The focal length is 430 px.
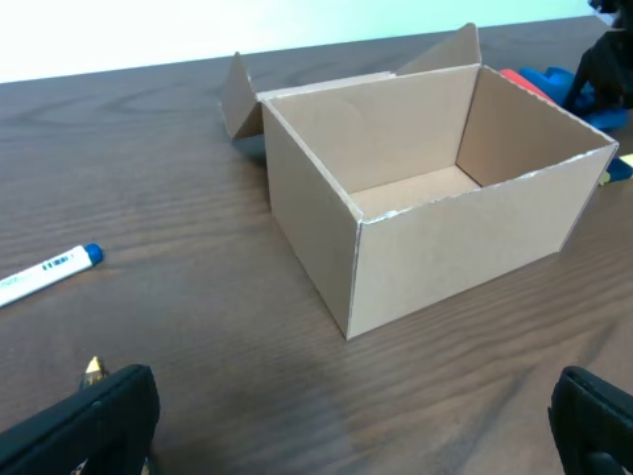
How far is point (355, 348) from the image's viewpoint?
262 mm

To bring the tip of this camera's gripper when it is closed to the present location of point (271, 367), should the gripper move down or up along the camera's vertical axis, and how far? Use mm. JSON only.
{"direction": "down", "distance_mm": 42}

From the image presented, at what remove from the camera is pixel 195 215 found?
350mm

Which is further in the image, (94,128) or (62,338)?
(94,128)

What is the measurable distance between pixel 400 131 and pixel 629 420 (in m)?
0.32

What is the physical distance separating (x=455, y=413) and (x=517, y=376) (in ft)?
0.16

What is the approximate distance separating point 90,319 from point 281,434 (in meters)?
0.14

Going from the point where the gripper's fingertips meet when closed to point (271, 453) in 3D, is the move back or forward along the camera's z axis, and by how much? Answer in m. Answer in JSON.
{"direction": "forward", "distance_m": 0.124}

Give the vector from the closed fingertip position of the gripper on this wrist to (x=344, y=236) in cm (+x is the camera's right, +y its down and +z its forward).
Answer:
(0.8, -3.4, 12.8)

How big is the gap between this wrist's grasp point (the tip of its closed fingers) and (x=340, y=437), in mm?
148

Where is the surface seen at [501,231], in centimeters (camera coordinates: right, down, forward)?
(12.0, -0.4, 26.8)

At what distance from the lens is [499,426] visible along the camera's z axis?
0.744 feet

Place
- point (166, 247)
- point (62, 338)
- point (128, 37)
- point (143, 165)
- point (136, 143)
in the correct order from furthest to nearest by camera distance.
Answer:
point (128, 37) → point (136, 143) → point (143, 165) → point (166, 247) → point (62, 338)

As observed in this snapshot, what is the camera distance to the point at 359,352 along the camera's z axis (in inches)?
10.27

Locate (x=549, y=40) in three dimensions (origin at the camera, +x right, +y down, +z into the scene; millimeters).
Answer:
(390, -331, 684)

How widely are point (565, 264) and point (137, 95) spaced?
0.47 m

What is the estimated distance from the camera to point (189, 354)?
0.853 feet

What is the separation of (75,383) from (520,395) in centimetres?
25.2

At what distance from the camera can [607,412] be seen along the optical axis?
7.1cm

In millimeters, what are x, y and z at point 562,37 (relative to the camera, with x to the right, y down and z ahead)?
(422, -343, 698)

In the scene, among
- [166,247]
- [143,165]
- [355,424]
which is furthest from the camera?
[143,165]

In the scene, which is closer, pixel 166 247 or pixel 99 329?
pixel 99 329

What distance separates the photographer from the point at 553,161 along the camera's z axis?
0.29 m

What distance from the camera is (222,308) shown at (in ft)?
0.94

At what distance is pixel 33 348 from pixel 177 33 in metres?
0.43

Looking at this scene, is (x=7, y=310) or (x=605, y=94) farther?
(x=605, y=94)

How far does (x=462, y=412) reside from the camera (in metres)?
0.23
